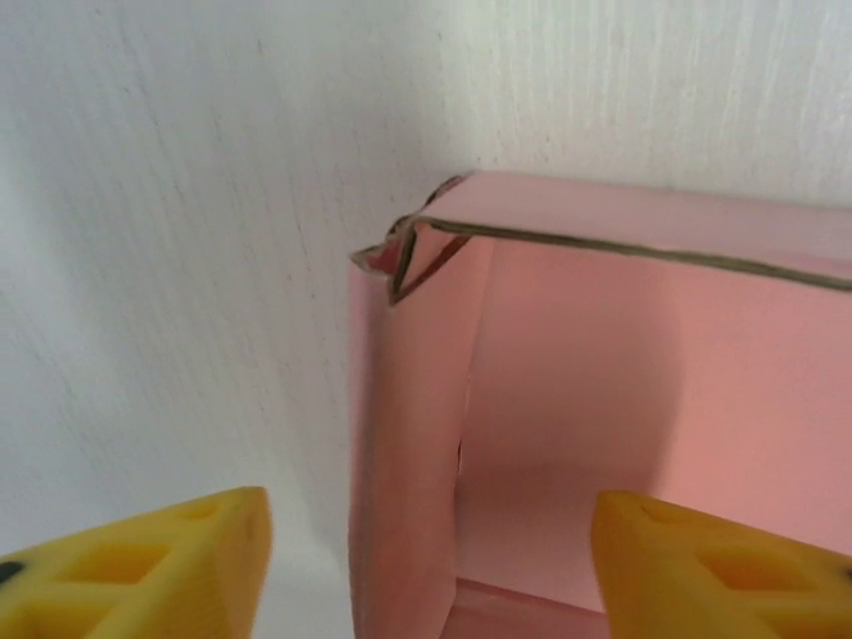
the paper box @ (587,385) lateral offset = 2.9 centimeters to the right
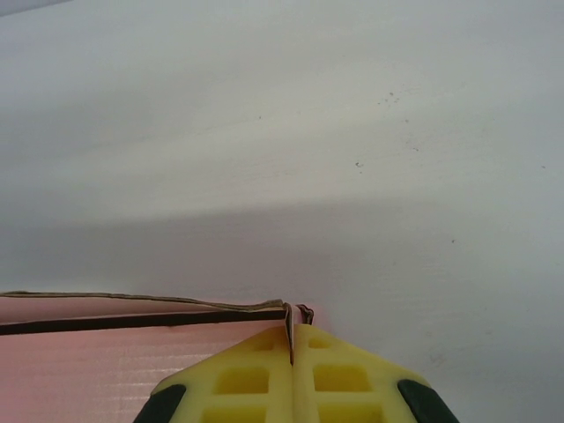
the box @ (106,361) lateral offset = 11.4 centimeters to the left
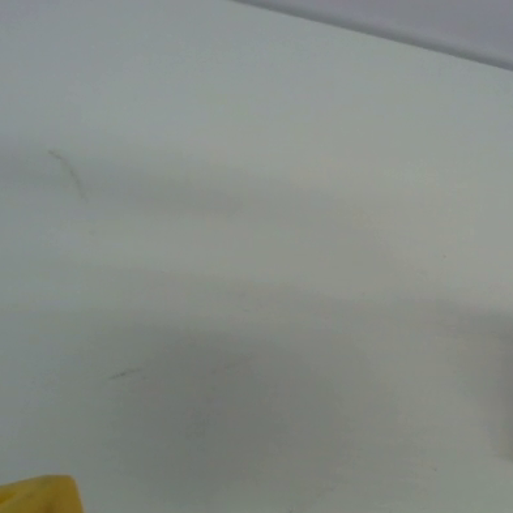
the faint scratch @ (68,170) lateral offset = 15.1 centimeters to the left
